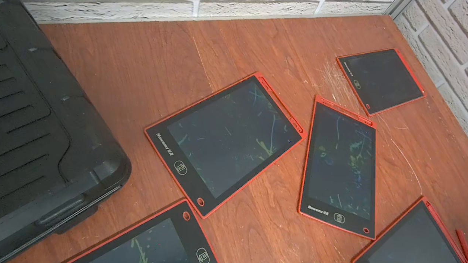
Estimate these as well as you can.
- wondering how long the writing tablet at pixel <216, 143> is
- 21.6 centimetres
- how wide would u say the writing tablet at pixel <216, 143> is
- 14.2 centimetres
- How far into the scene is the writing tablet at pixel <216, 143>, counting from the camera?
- 37.8 centimetres
